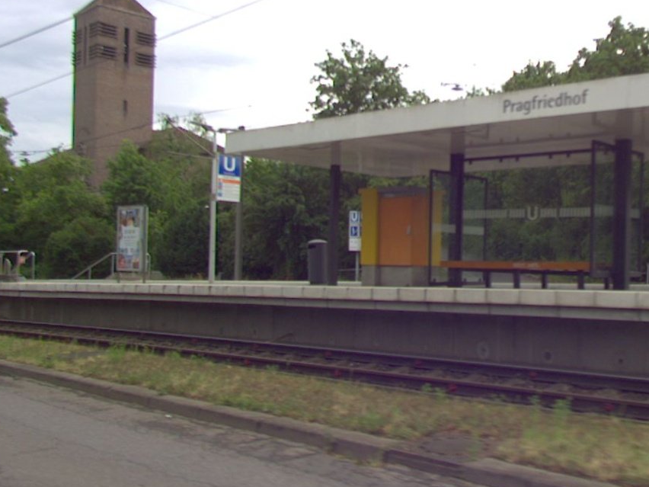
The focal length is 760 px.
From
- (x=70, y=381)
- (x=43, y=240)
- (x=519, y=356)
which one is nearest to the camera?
(x=70, y=381)

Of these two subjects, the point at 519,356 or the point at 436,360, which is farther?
the point at 436,360

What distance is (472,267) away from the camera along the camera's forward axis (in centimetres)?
1361

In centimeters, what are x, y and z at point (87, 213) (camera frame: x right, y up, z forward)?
(-2112, 265, 7429)

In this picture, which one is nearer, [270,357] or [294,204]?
[270,357]

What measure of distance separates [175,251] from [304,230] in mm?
12762

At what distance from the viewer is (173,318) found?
60.7ft

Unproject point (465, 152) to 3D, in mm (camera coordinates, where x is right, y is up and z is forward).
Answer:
(2659, 1677, 14064)

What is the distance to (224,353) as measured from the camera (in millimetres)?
14248

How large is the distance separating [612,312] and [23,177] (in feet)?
232

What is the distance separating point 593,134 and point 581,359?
11.8 feet

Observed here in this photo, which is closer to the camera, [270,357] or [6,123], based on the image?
[270,357]

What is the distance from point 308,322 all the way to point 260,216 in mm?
30851

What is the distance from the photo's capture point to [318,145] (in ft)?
46.3

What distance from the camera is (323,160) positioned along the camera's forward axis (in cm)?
1609

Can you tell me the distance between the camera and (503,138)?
1219 centimetres

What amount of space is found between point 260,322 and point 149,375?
604 centimetres

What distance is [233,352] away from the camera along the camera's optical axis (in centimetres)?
1420

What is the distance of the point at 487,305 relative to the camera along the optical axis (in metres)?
10.7

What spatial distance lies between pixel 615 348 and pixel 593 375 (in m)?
0.48

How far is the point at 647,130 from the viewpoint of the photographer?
10.9 meters

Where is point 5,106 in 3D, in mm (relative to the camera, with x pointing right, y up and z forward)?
(-32365, 13824, 86119)

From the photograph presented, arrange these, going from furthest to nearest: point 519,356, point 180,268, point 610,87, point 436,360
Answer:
point 180,268 > point 436,360 > point 519,356 > point 610,87
